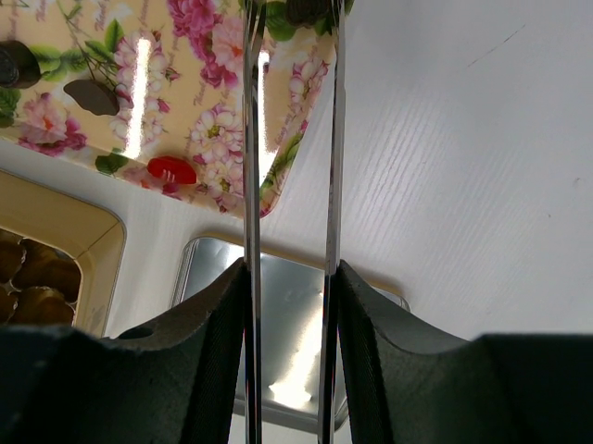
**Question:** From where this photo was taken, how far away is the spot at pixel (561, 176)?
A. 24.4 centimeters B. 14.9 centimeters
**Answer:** A

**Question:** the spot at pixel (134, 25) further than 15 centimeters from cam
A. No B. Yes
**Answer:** B

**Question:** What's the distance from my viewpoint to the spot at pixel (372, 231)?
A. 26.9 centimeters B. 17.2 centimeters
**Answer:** A

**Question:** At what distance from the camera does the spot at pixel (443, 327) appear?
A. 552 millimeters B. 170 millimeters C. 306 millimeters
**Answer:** C

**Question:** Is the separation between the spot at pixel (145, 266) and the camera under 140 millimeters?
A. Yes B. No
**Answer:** B

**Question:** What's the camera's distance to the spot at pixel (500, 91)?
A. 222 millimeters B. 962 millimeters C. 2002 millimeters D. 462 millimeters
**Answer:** A

